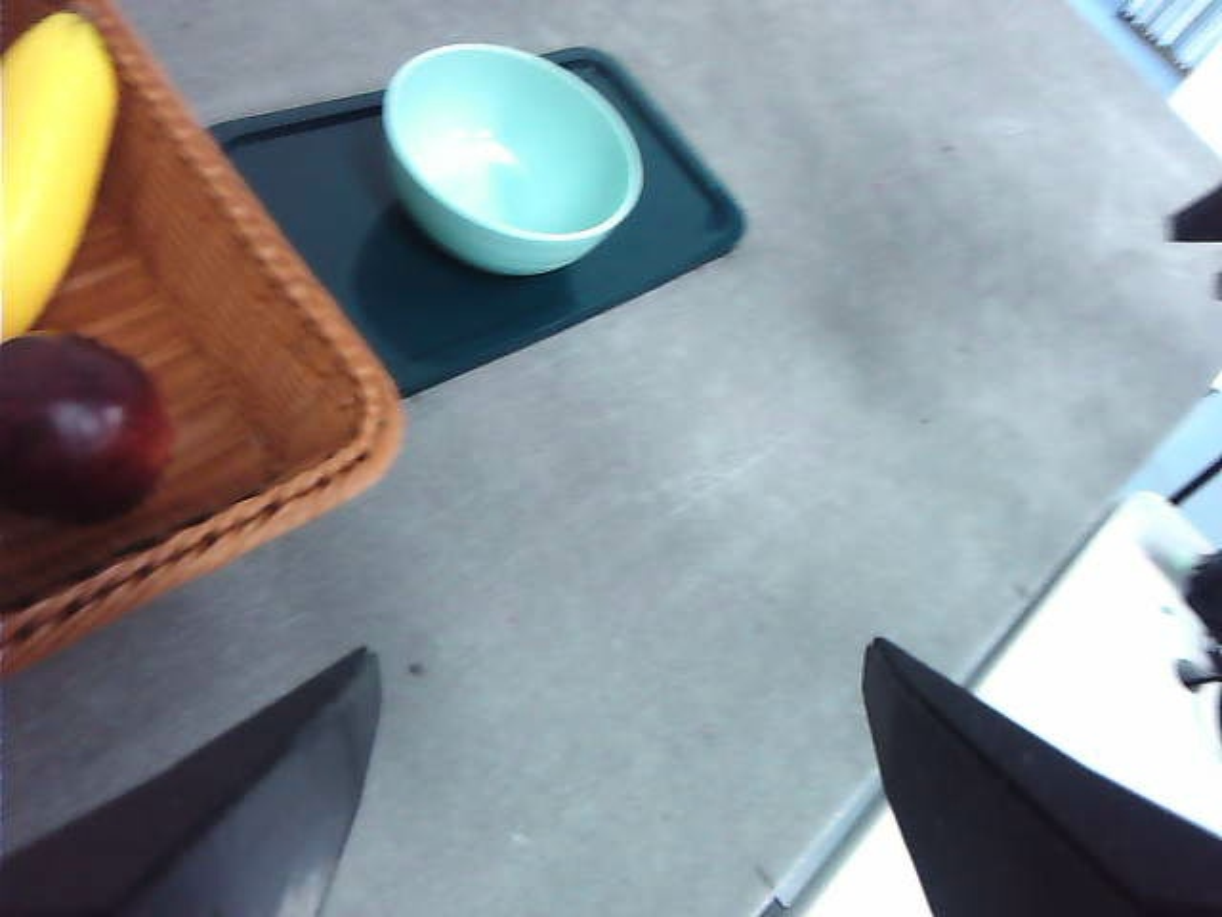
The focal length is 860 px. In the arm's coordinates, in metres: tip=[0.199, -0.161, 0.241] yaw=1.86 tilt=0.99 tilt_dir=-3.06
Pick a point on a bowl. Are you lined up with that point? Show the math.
Bowl: at (512, 157)
Going straight down, the gripper lands at: (430, 898)
Gap right in the image ≈ -0.006 m (measured parallel to the ground, though from here the point appears right of the landing spot)
Gap up in the image ≈ 0.351 m
Image right, in the arm's axes = (cos(yaw), sin(yaw)) = (cos(1.86), sin(1.86)) = (-0.285, 0.958)
Image up, in the arm's axes = (-sin(yaw), cos(yaw)) = (-0.958, -0.285)
Move = gap right × image right + gap up × image up = -0.006 × (-0.285, 0.958) + 0.351 × (-0.958, -0.285) = (-0.335, -0.106) m
New position = tip + move = (0.199, -0.161) + (-0.335, -0.106) = (-0.136, -0.267) m
Length of the move = √((-0.335)² + (-0.106)²) = 0.351 m
Lined up (within 0.02 m)? 0.351 ≥ 0.02, so no
